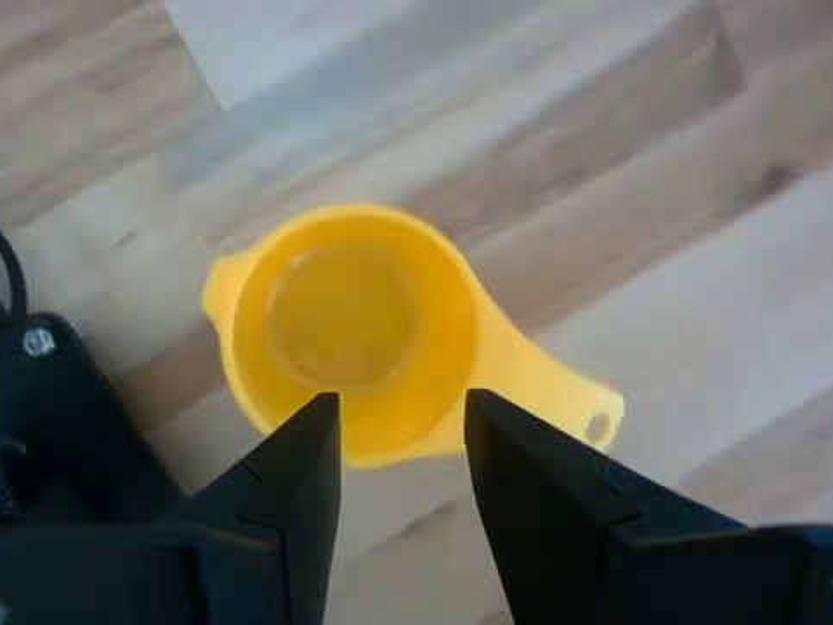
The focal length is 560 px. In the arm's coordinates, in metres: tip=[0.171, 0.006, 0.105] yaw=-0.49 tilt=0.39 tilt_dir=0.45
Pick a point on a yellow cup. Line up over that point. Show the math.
Yellow cup: pixel (354, 330)
Spot straight below the gripper: (313, 358)
Gap right in the image ≈ 0.015 m
Gap up in the image ≈ 0.010 m
Image right, in the arm's axes = (cos(yaw), sin(yaw)) = (cos(-0.49), sin(-0.49)) = (0.882, -0.471)
Image up, in the arm's axes = (-sin(yaw), cos(yaw)) = (0.471, 0.882)
Move = gap right · image right + gap up · image up = 0.015 · (0.882, -0.471) + 0.010 · (0.471, 0.882) = (0.018, 0.002) m
Goal = tip + move = (0.171, 0.006) + (0.018, 0.002) = (0.189, 0.008) m
Distance to move = √(0.018² + 0.002²) = 0.018 m
Already lined up (within 0.02 m)? 0.018 < 0.02, so yes
